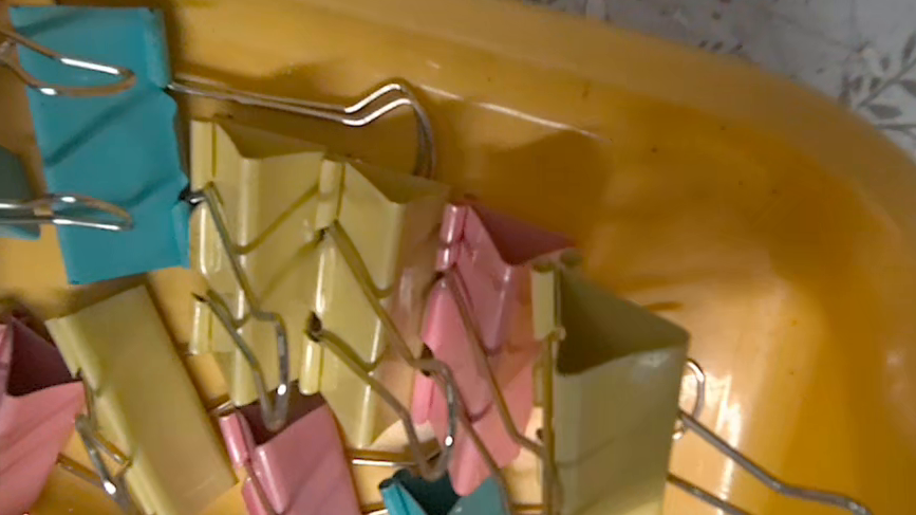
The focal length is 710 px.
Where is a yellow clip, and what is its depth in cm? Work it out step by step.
Location: (113, 339)
Opposite edges: (94, 303), (198, 512)
Span in the image = √((198 - 94)² + (512 - 303)²) = 233 px
Physical span ≈ 5.0 cm
Depth = focal length · physical span / span in the image = 710 · 5.0 / 233 = 15.2 cm
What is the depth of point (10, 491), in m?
0.177
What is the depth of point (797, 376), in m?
0.149
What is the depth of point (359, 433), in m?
0.154
